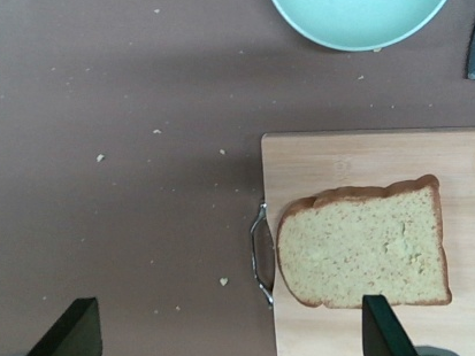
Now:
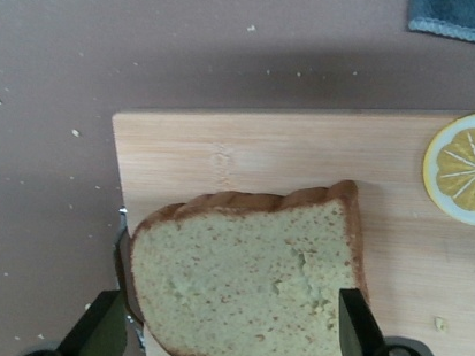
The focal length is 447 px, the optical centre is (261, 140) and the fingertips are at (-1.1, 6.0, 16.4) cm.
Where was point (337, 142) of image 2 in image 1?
[422, 150]
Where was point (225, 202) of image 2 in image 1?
[350, 193]
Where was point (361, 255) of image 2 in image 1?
[442, 221]
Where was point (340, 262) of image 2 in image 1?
[429, 227]
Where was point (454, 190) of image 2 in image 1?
out of view
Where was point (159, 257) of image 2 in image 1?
[300, 235]
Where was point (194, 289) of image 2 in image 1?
[325, 255]
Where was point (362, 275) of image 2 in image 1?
[442, 234]
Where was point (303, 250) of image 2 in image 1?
[404, 221]
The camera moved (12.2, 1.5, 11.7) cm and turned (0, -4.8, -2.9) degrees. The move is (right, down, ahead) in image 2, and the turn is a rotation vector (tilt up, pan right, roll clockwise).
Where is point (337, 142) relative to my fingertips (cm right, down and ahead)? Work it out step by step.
Match in image 1: (422, 150)
Lens distortion: small
Without the rotation = (422, 150) rotated by (0, 4.8, 2.9) degrees = (465, 160)
Parallax in x = 465 − 337 = 128 px
Pixels from centre = 465 − 261 = 204 px
Depth = (focal length × move right − pixels from centre × move ahead) / parallax = (447 × 12.2 − 204 × 11.7) / 128 = (5453.4 − 2386.8) / 128 = 3066.6 / 128 = 24.0 cm
Right of the camera = (x − centre x) × depth / focal length = (337 − 261) × 24.0 / 447 = 4.1 cm
Down from the camera = (y − centre y) × depth / focal length = (142 − 140) × 24.0 / 447 = 0.1 cm
Offset = (right, down, depth) − fingertips = (4.1, 0.1, 24.0) − (-1.1, 6.0, 16.4) = (5.2, -5.9, 7.6) cm
Would closing now pinch that exact spot? no
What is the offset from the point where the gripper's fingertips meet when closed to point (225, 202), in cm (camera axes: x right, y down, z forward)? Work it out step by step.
Match in image 1: (350, 193)
Lens distortion: small
Without the rotation = (350, 193) rotated by (0, 4.8, 2.9) degrees = (387, 200)
Parallax in x = 387 − 225 = 162 px
Pixels from centre = 387 − 261 = 126 px
Depth = (focal length × move right − pixels from centre × move ahead) / parallax = (447 × 12.2 − 126 × 11.7) / 162 = (5453.4 − 1474.2) / 162 = 3979.2 / 162 = 24.6 cm
Right of the camera = (x − centre x) × depth / focal length = (225 − 261) × 24.6 / 447 = -2.0 cm
Down from the camera = (y − centre y) × depth / focal length = (202 − 140) × 24.6 / 447 = 3.4 cm
Offset = (right, down, depth) − fingertips = (-2.0, 3.4, 24.6) − (-1.1, 6.0, 16.4) = (-0.9, -2.6, 8.2) cm
Would closing now pinch that exact spot? no
